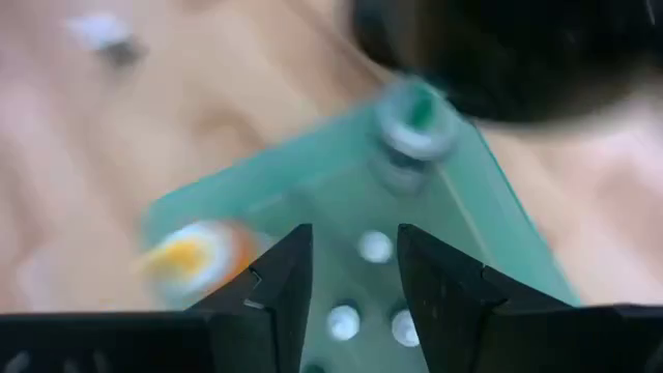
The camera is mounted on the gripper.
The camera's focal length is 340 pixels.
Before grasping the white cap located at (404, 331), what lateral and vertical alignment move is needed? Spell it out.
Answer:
right three centimetres / down ten centimetres
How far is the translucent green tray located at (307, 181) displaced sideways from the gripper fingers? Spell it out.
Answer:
left three centimetres
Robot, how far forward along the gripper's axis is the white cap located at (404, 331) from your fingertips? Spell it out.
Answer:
six centimetres
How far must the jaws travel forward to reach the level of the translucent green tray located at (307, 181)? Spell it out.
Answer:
thirteen centimetres
